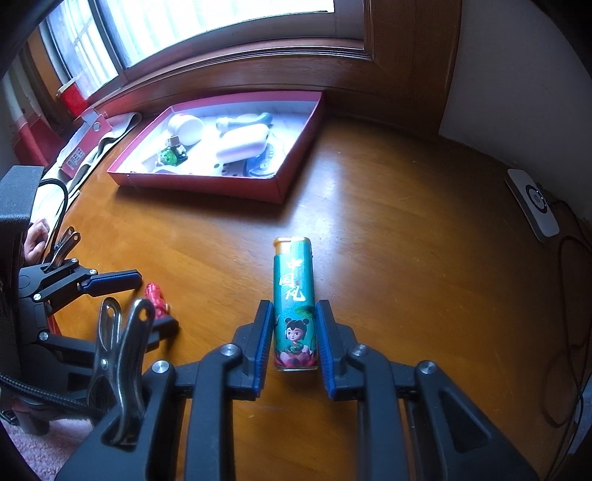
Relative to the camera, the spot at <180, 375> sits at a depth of 2.6 in.
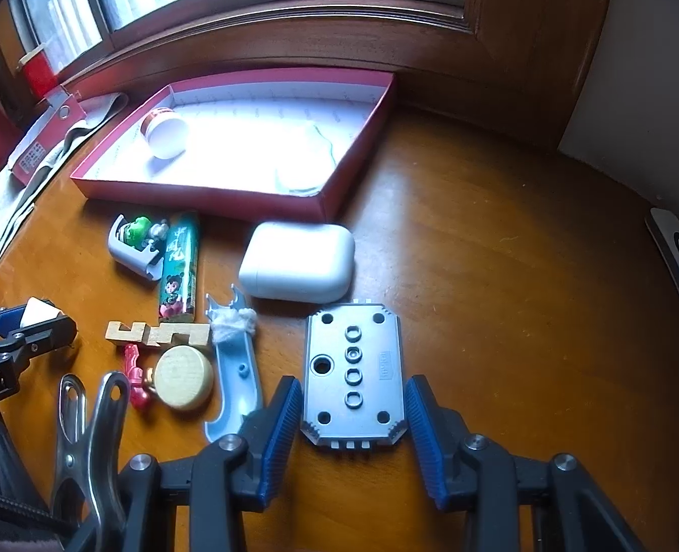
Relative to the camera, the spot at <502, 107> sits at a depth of 7.8 in.
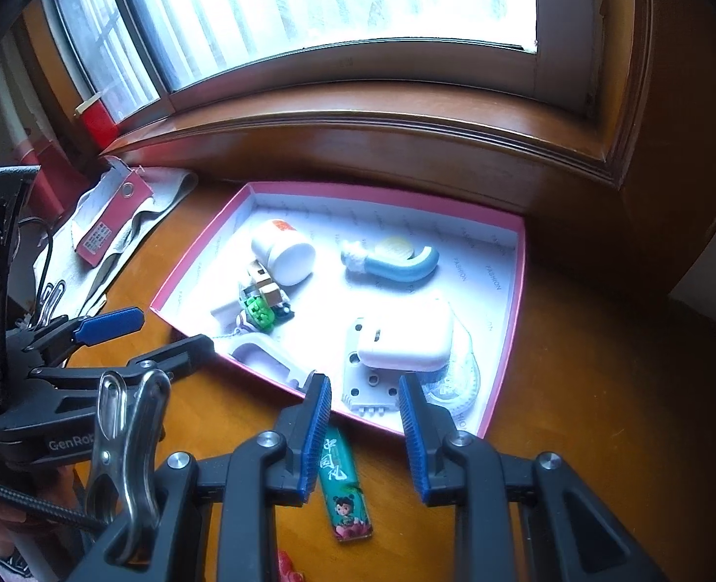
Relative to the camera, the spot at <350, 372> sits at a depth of 7.3 in.
